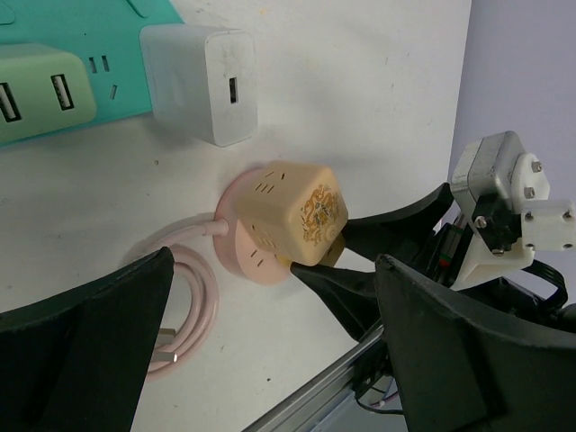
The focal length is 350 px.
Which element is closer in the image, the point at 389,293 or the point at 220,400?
the point at 389,293

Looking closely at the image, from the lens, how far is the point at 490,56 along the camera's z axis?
67.9 cm

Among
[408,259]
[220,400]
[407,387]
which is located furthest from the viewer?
[220,400]

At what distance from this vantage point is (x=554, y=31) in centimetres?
61.0

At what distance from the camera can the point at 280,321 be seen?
38.0 centimetres

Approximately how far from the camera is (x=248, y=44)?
0.172m

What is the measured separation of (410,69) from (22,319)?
531 millimetres

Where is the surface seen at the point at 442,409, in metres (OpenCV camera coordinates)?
(0.038, 0.047, 0.086)

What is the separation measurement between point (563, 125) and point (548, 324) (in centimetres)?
58.5

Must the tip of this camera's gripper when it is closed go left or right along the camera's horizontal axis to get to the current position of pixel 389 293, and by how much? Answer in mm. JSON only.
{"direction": "right", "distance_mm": 44}

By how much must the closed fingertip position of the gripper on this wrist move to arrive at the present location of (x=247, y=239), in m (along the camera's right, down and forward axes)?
(-0.026, 0.000, 0.135)

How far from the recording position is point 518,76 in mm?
654

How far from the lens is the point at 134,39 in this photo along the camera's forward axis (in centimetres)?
18.2

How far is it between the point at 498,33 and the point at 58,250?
80.0 centimetres

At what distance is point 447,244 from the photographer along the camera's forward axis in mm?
208

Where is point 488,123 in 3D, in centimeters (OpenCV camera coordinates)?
(40.5, -19.0, 70.2)

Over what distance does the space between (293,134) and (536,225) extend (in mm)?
233

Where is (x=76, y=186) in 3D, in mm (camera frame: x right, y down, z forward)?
(-126, -19, 208)

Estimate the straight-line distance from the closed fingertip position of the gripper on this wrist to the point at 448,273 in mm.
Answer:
114

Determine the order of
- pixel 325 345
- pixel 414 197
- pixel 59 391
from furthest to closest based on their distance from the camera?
pixel 414 197
pixel 325 345
pixel 59 391

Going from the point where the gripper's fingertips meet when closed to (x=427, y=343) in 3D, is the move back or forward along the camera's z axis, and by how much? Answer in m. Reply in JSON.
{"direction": "back", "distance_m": 0.055}

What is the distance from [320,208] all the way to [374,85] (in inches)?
10.08

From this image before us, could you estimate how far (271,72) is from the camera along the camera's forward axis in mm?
304

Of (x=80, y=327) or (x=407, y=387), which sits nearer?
(x=80, y=327)

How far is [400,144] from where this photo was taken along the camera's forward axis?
0.512 metres

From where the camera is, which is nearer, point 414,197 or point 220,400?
point 220,400
